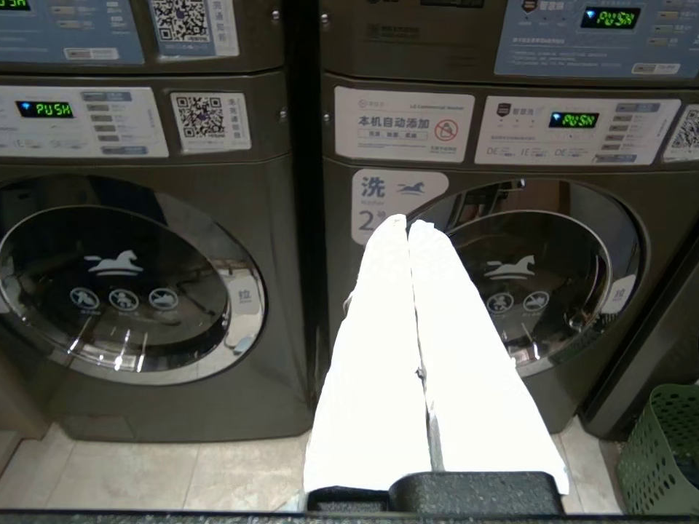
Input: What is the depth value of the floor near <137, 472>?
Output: 48.6 in
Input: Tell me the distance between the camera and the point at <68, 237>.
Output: 32.7 in
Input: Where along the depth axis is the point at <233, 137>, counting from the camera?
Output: 27.7 in
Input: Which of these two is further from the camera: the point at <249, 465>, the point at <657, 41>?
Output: The point at <249, 465>
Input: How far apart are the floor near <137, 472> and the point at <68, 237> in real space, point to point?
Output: 28.2 in
